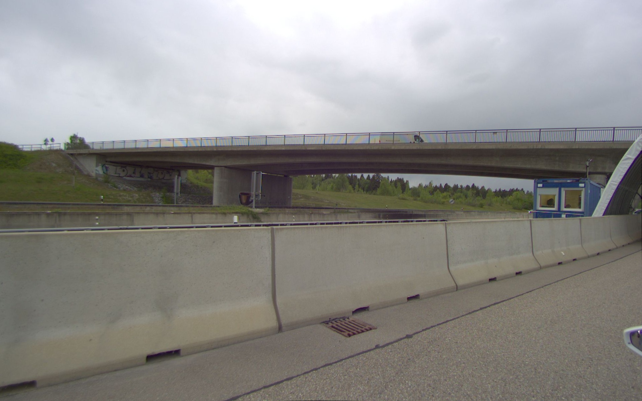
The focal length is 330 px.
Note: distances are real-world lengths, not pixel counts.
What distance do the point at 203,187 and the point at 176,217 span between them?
43971 millimetres

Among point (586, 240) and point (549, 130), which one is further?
point (549, 130)

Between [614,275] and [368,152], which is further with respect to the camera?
[368,152]

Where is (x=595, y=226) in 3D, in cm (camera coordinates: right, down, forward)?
(934, 79, 1129)

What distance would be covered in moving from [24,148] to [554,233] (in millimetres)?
65371

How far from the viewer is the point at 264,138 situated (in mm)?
39157

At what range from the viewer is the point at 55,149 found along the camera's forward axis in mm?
54923

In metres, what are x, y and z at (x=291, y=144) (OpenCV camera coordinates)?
(-3.64, -6.45, 37.63)

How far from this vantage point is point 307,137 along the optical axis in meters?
36.8

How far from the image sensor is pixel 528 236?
791 centimetres

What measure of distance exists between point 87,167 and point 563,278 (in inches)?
2522

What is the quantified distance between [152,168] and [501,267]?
62272 millimetres

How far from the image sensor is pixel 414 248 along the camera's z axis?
5.43 metres

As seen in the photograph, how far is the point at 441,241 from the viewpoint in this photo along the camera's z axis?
587cm

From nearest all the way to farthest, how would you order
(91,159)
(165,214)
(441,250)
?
(441,250) → (165,214) → (91,159)

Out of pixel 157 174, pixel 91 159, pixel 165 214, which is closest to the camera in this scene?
pixel 165 214

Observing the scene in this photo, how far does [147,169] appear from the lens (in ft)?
190

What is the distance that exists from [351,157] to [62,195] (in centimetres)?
3246

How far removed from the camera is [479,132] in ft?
98.9

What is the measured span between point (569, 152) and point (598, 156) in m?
2.32

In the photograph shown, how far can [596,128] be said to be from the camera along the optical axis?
26.8 m

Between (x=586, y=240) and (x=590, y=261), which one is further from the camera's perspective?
(x=586, y=240)

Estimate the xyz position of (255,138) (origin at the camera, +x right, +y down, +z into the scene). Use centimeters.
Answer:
(-811, -738, 3944)
